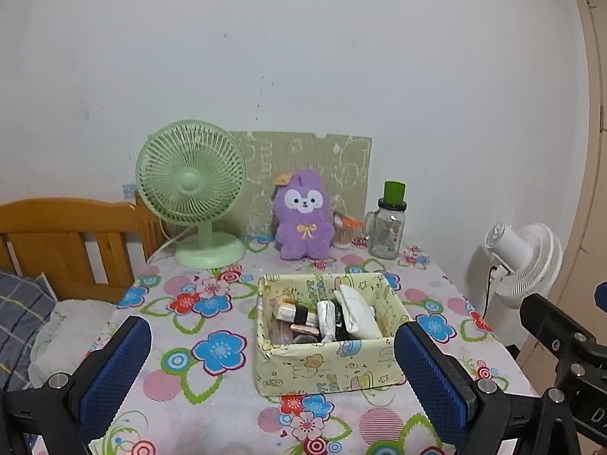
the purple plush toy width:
12.9 centimeters.
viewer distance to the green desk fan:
51.4 centimeters.
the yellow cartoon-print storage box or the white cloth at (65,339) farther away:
The white cloth.
